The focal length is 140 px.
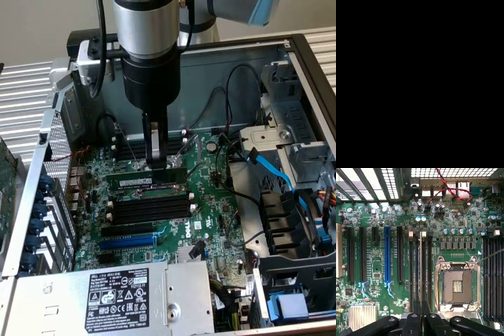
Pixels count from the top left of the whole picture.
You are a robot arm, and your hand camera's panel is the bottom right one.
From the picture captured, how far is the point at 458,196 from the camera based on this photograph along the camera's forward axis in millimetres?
207

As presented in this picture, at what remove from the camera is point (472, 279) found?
0.774ft

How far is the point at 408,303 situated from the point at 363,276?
8.6 cm

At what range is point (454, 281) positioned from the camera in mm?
234

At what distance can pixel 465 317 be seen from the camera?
0.225 meters

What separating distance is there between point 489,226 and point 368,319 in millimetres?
254

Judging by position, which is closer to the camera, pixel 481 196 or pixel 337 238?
pixel 337 238

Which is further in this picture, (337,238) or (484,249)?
(484,249)

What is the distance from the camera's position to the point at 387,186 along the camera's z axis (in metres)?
0.177

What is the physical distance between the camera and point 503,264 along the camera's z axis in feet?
0.778

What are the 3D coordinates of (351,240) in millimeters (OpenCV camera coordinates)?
(-112, -19, 217)

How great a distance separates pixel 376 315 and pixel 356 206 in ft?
0.611

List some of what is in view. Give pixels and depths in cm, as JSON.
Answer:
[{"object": "processor socket", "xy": [457, 286], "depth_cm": 23.5}, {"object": "ram", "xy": [420, 265], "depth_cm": 22.2}]

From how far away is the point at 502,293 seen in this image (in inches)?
9.40

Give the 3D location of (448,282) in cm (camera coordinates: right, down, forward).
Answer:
(4.8, 5.1, 23.3)

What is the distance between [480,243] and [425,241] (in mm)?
93

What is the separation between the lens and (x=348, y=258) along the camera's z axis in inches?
8.36
